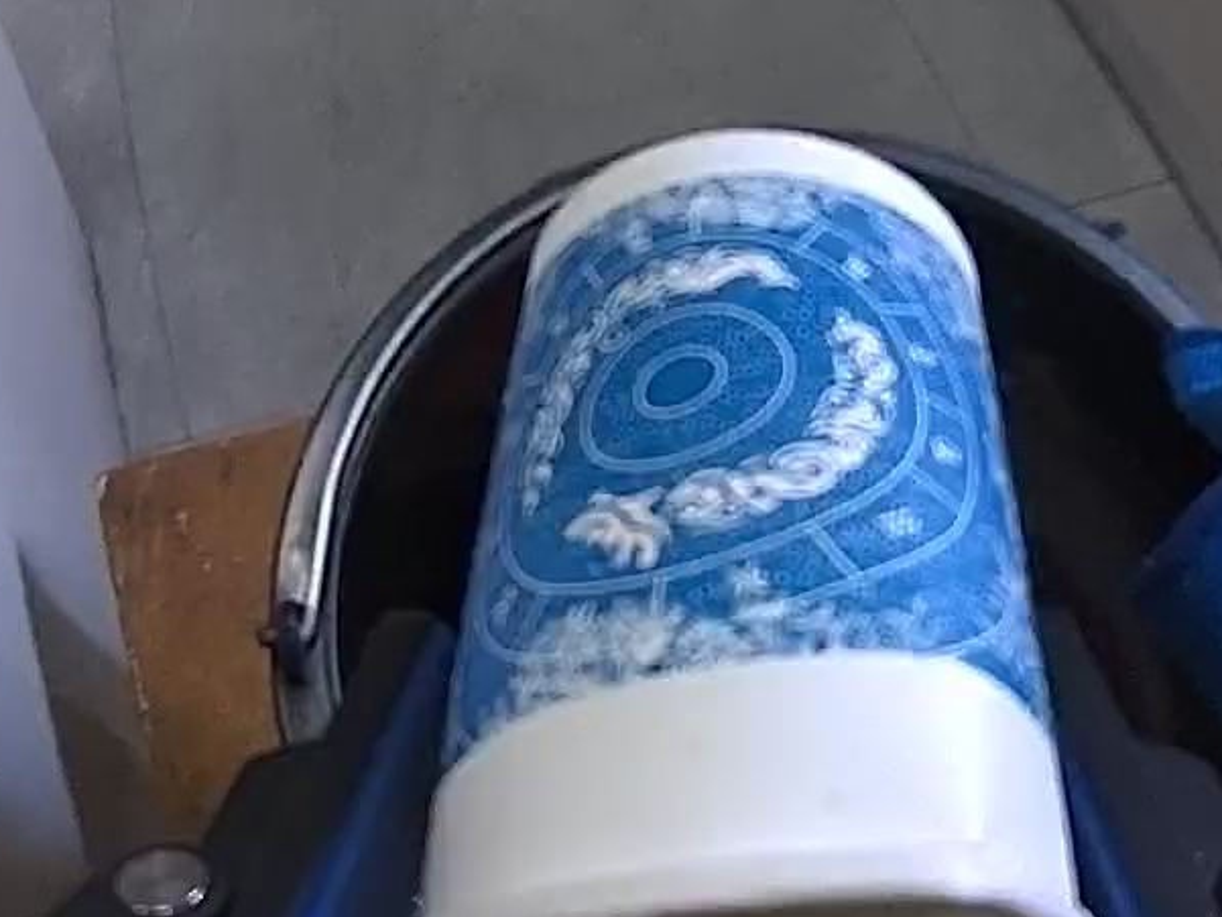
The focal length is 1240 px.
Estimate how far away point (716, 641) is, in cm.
8.3
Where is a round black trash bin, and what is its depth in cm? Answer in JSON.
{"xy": [383, 505], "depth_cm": 26.1}
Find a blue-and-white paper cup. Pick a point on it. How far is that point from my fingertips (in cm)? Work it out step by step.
Where the fingertips would meet: at (709, 650), depth ≈ 13.1 cm
Blue-and-white paper cup: at (745, 808), depth ≈ 7.4 cm
Ahead = object depth - fingertip depth = 7.4 - 13.1 = -5.7 cm
Right of the fingertips ≈ 0.2 cm
Down from the fingertips ≈ -0.5 cm
Distance = √(ahead² + right² + down²) = √((-5.7)² + 0.2² + (-0.5)²) = 5.7 cm
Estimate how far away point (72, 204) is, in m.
0.993
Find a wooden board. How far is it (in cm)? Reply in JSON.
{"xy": [192, 515], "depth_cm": 47.3}
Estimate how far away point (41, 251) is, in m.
0.731
